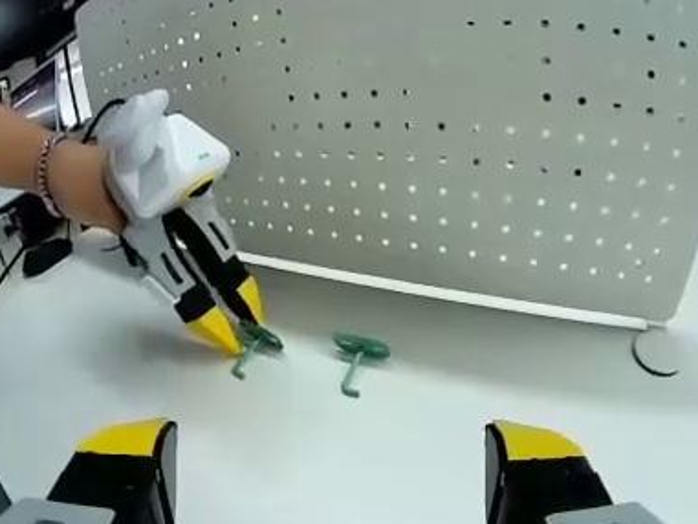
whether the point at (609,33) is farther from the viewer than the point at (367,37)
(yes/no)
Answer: no
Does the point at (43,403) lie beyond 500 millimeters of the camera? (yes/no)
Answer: no
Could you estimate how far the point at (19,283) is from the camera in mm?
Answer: around 450 millimeters
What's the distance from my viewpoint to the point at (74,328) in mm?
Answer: around 343 millimeters
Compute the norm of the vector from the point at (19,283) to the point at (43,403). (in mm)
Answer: around 338 millimeters
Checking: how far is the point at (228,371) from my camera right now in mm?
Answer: around 287 millimeters
